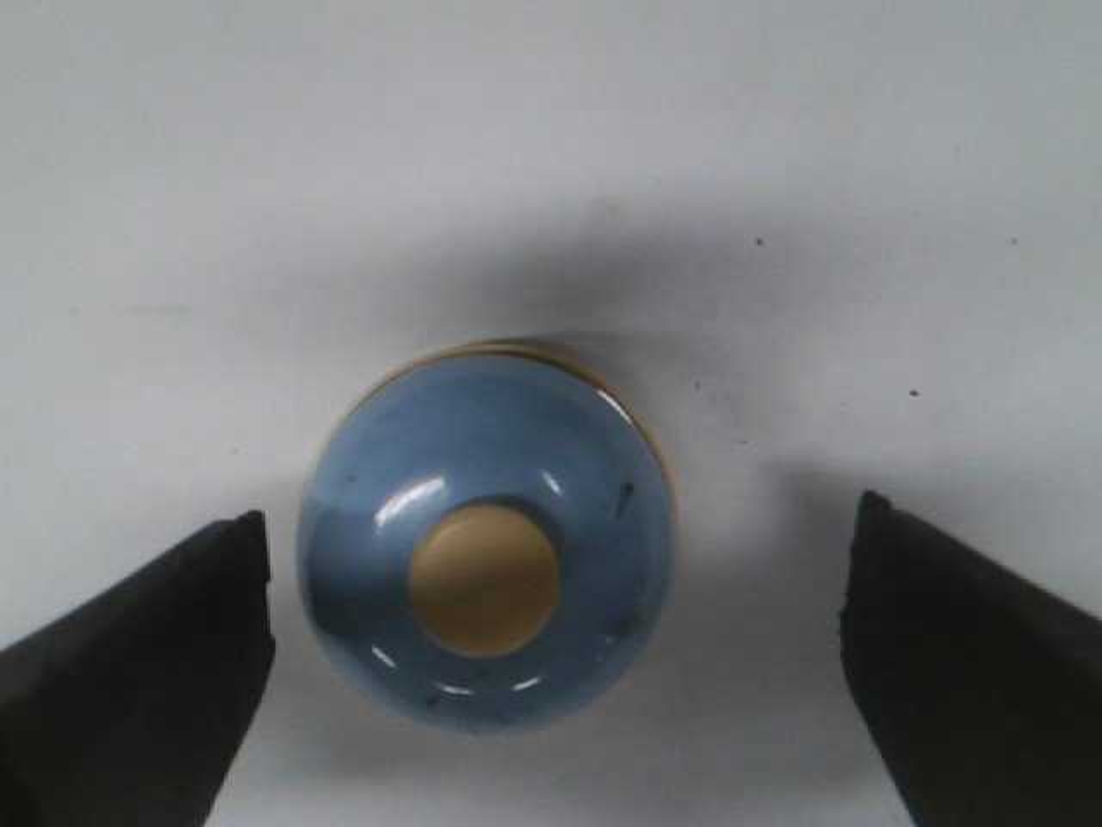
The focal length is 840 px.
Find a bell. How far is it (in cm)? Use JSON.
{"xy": [486, 583], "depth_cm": 11.2}
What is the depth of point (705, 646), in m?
0.156
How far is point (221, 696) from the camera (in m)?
0.092
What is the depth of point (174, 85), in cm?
15.5
